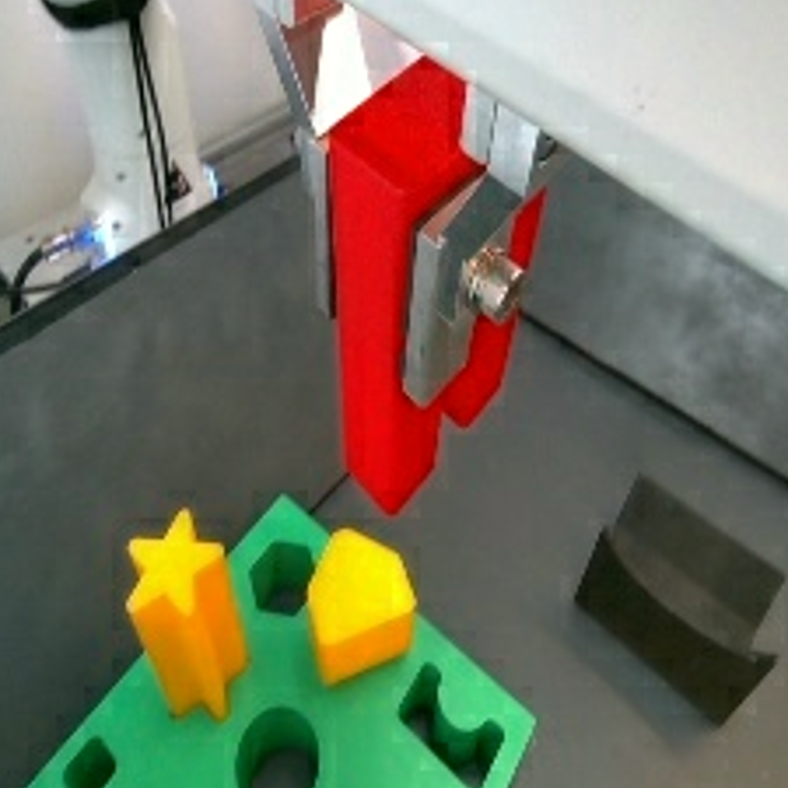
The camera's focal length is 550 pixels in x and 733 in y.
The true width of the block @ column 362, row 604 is 6.6 centimeters.
